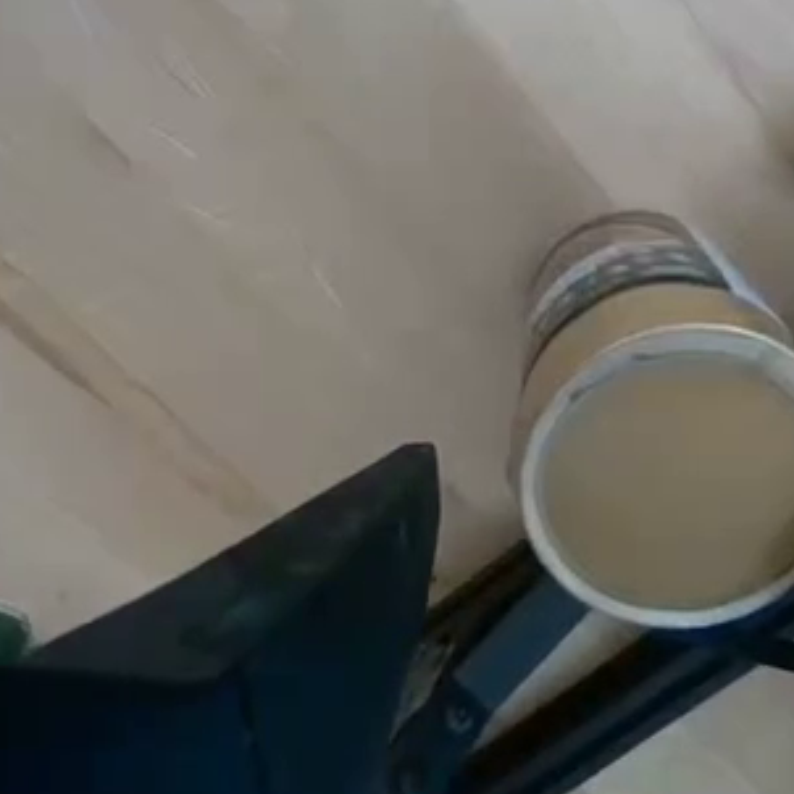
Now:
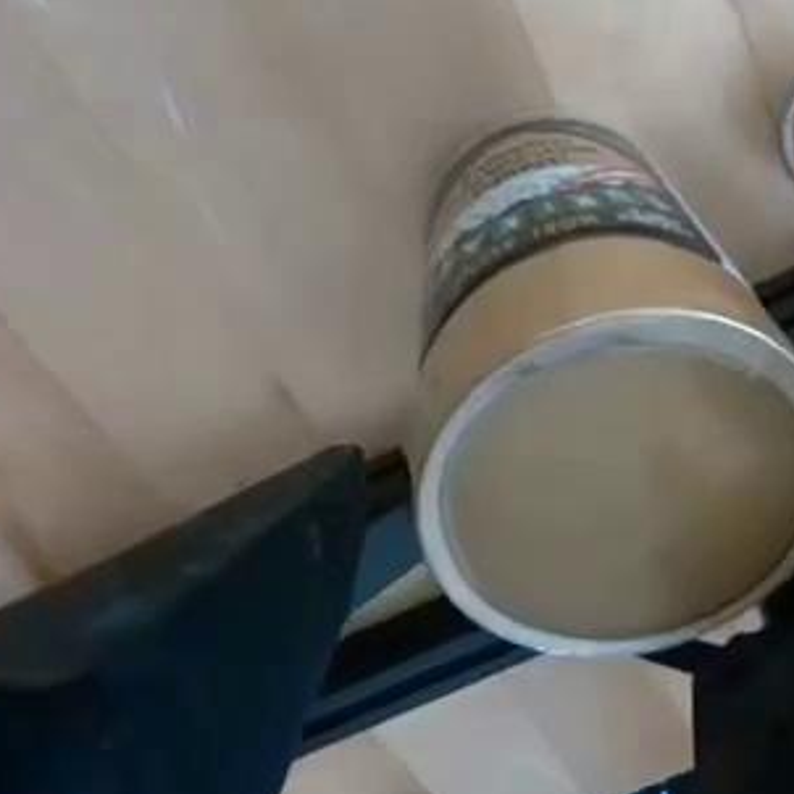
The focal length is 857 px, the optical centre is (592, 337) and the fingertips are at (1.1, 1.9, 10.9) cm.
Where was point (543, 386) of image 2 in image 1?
[593, 405]
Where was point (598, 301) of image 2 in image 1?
[618, 332]
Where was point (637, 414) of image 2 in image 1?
[669, 412]
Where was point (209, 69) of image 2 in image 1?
[341, 242]
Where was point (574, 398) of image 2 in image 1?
[616, 409]
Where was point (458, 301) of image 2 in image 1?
[533, 363]
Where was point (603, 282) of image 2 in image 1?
[624, 320]
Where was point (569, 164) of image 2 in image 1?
[611, 245]
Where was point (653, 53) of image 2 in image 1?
[677, 141]
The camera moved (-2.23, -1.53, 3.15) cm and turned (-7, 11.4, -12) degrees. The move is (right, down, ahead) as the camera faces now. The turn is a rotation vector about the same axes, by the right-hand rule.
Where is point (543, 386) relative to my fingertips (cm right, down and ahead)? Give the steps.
Match in image 1: (593, 405)
Lens distortion: small
With the camera's turn undone = (593, 405) rotated by (7, -11.4, 12) degrees = (418, 281)
Parallax in x = 418 - 543 = -125 px
Pixels from centre = 418 - 592 = -174 px
Depth = (focal length × move right - pixels from centre × move ahead) / parallax = (857 × (-2.23) - (-174) × 3.15) / (-125) = (-1911.11 - (-548.1)) / (-125) = -1363.01 / (-125) = 10.9 cm
Right of the camera = (x - centre x) × depth / focal length = (543 - 592) × 10.9 / 857 = -0.6 cm
Down from the camera = (y - centre y) × depth / focal length = (386 - 337) × 10.9 / 857 = 0.6 cm
From the fingertips = (right, down, depth) - fingertips = (-0.6, 0.6, 10.9) - (1.1, 1.9, 10.9) = (-1.7, -1.3, 0.0) cm
Would closing now pinch that exact spot? maybe
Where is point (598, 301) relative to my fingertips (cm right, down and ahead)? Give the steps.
Match in image 1: (618, 332)
Lens distortion: small
With the camera's turn undone = (618, 332) rotated by (7, -11.4, 12) degrees = (458, 214)
Parallax in x = 458 - 598 = -140 px
Pixels from centre = 458 - 592 = -134 px
Depth = (focal length × move right - pixels from centre × move ahead) / parallax = (857 × (-2.23) - (-134) × 3.15) / (-140) = (-1911.11 - (-422.1)) / (-140) = -1489.01 / (-140) = 10.6 cm
Right of the camera = (x - centre x) × depth / focal length = (598 - 592) × 10.6 / 857 = 0.1 cm
Down from the camera = (y - centre y) × depth / focal length = (301 - 337) × 10.6 / 857 = -0.4 cm
From the fingertips = (right, down, depth) - fingertips = (0.1, -0.4, 10.6) - (1.1, 1.9, 10.9) = (-1.0, -2.3, -0.3) cm
Would closing now pinch that exact spot? no
